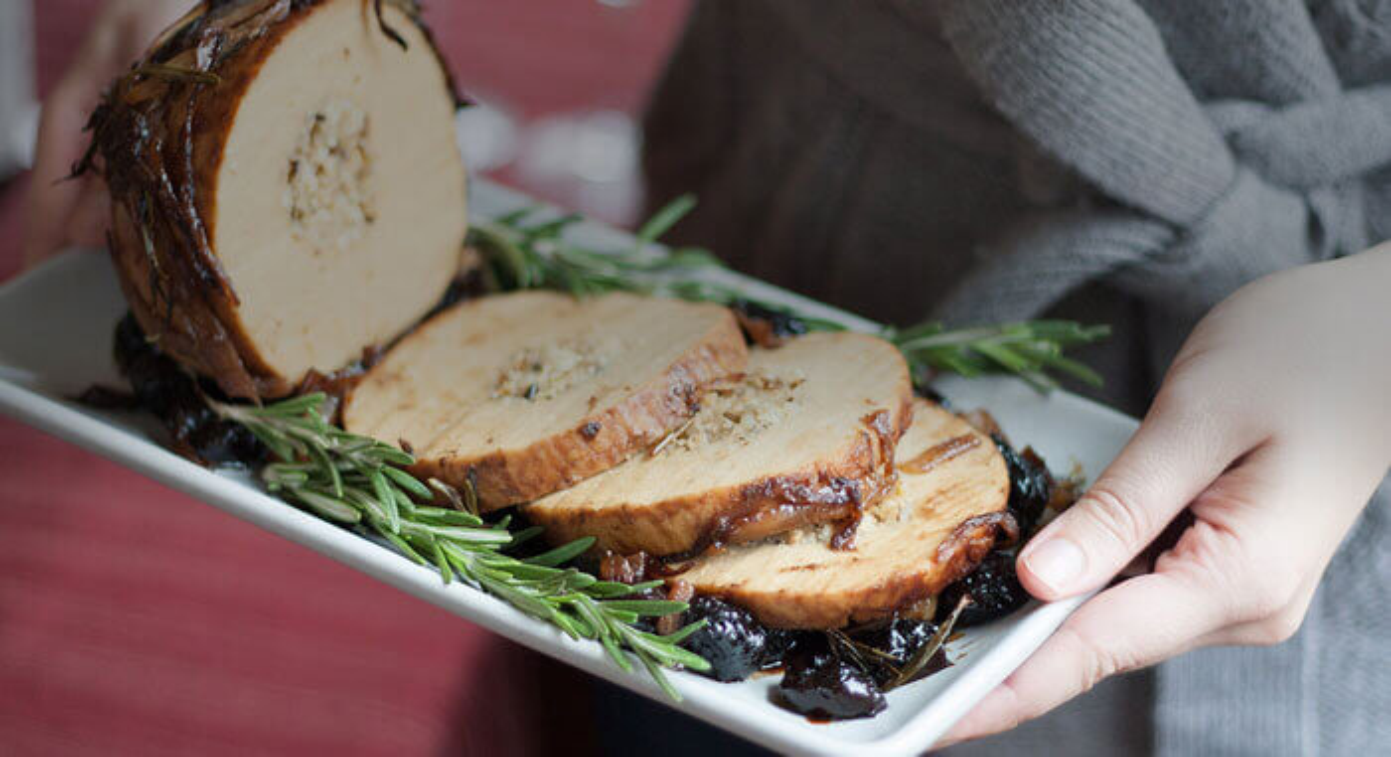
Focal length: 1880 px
Depth estimate for the roast slice at (543, 388), please. Roughly is fine.
44 centimeters
